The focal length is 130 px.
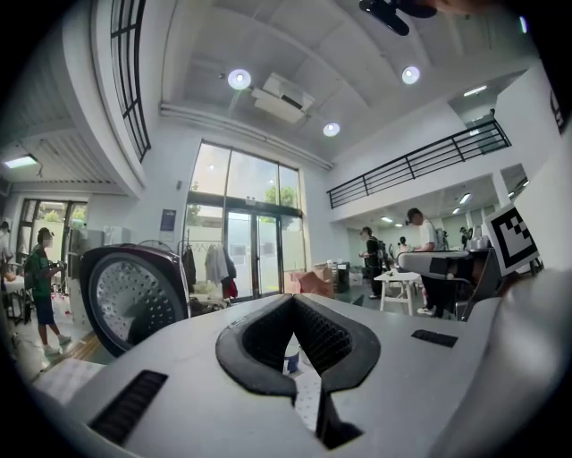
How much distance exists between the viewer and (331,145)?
4976 mm

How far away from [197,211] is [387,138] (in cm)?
582.0

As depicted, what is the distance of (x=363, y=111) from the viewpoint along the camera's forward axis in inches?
133.43

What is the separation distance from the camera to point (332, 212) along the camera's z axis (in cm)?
489.1

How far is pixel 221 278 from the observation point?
2370 mm

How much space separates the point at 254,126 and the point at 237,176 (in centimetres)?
179.8

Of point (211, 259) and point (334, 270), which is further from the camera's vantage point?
point (334, 270)

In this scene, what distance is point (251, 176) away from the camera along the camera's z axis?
3802 millimetres

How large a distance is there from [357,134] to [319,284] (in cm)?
503.3

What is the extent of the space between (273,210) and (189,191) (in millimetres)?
2281

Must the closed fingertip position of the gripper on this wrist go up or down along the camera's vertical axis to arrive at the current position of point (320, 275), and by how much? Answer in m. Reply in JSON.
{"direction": "down", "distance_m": 0.989}

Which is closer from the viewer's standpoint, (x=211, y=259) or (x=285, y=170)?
(x=211, y=259)

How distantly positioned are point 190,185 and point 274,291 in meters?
3.444

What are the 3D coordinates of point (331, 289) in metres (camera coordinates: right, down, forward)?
(0.862, 1.311, 2.696)

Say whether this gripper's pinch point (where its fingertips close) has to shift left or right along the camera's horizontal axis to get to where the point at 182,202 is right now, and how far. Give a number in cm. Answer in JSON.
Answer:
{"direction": "left", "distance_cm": 231.8}

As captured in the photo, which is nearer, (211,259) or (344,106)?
(211,259)

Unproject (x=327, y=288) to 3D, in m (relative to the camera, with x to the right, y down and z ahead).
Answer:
(0.737, 1.213, 2.544)

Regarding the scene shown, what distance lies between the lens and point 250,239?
3.459 m

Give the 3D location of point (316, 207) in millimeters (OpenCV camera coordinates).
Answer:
(921, -742, 4712)

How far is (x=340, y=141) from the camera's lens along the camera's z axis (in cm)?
465.5

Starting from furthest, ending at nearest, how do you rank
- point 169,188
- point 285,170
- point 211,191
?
point 285,170 → point 211,191 → point 169,188

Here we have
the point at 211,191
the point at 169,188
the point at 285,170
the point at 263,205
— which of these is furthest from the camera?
the point at 285,170

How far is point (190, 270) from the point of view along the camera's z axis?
2.057 meters

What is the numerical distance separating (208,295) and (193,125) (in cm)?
431.3

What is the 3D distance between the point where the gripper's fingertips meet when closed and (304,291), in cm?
256.5

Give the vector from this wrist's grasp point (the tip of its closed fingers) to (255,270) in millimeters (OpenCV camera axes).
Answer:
(-918, 1038, 3224)

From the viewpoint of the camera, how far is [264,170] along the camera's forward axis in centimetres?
411.5
